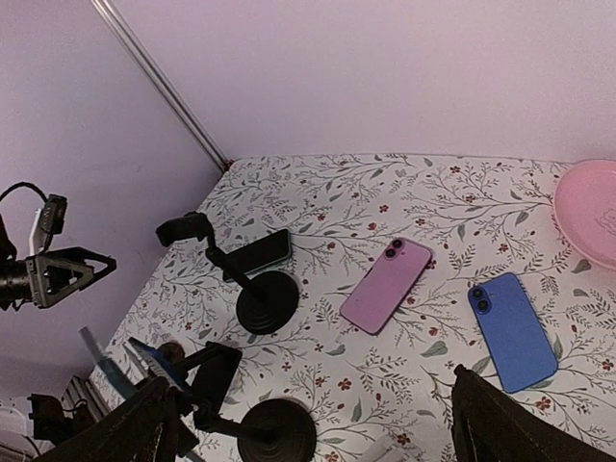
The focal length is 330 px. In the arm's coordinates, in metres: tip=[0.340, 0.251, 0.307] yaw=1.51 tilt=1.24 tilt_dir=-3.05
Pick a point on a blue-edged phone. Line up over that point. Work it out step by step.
Blue-edged phone: pixel (518, 344)
Spot straight below the gripper: (428, 446)
Error right in the image ≈ 0.125 m
Error up in the image ≈ 0.089 m
Image right, in the arm's axes = (cos(yaw), sin(yaw)) = (cos(1.51), sin(1.51)) = (0.061, 0.998)
Image up, in the arm's axes = (-sin(yaw), cos(yaw)) = (-0.998, 0.061)
Move = error right · image right + error up · image up = 0.125 · (0.061, 0.998) + 0.089 · (-0.998, 0.061) = (-0.081, 0.130) m
Target = tip + move = (0.340, 0.251) + (-0.081, 0.130) = (0.259, 0.381) m
Length of the move = √((-0.081)² + 0.130²) = 0.153 m
Already lined up (within 0.02 m)? 0.153 ≥ 0.02, so no
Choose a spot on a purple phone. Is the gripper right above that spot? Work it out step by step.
Purple phone: pixel (379, 293)
Spot straight below the gripper: (428, 446)
Error right in the image ≈ -0.030 m
Error up in the image ≈ 0.214 m
Image right, in the arm's axes = (cos(yaw), sin(yaw)) = (cos(1.51), sin(1.51)) = (0.061, 0.998)
Image up, in the arm's axes = (-sin(yaw), cos(yaw)) = (-0.998, 0.061)
Move = error right · image right + error up · image up = -0.030 · (0.061, 0.998) + 0.214 · (-0.998, 0.061) = (-0.215, -0.017) m
Target = tip + move = (0.340, 0.251) + (-0.215, -0.017) = (0.125, 0.234) m
Length of the move = √((-0.215)² + (-0.017)²) = 0.216 m
Lined up (within 0.02 m)? 0.216 ≥ 0.02, so no
